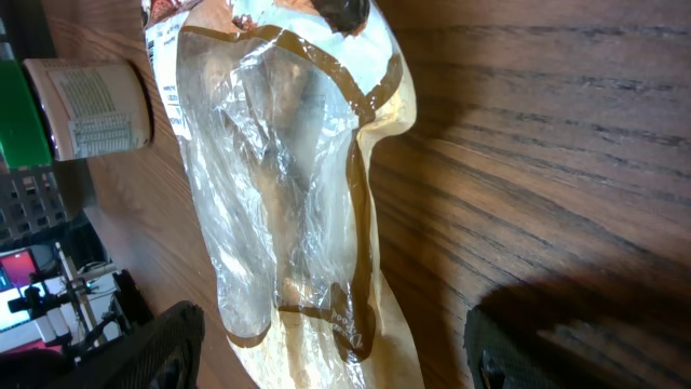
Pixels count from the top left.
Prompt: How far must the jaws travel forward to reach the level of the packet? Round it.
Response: 0.02 m.

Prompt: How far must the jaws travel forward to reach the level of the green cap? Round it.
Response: 0.13 m.

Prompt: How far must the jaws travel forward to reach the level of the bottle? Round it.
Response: 0.15 m.

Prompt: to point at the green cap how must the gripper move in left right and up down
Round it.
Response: Left by 0.20 m, then up by 0.01 m.

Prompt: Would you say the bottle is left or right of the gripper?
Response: Left.

